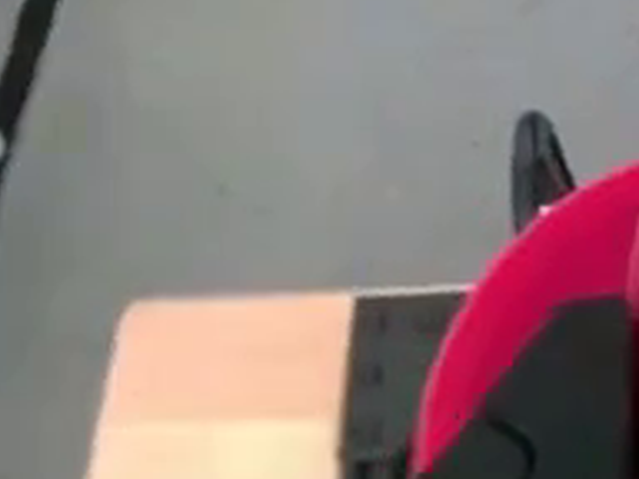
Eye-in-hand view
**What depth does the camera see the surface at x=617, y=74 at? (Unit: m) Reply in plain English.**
From the viewpoint of this photo, the surface at x=617, y=74 is 1.36 m away.

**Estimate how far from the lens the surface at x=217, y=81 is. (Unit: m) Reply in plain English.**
Along the camera's viewing axis, the surface at x=217, y=81 is 1.61 m out.

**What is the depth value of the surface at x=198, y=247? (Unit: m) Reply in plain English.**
In camera coordinates, the surface at x=198, y=247 has a depth of 1.51 m.

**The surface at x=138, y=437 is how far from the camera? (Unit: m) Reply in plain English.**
The surface at x=138, y=437 sits 0.45 m from the camera.

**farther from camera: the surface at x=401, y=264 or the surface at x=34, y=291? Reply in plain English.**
Depth comparison of the surface at x=401, y=264 and the surface at x=34, y=291: the farther is the surface at x=34, y=291.

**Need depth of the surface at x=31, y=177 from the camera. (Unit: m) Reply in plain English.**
From the look of it, the surface at x=31, y=177 is 1.67 m from the camera.

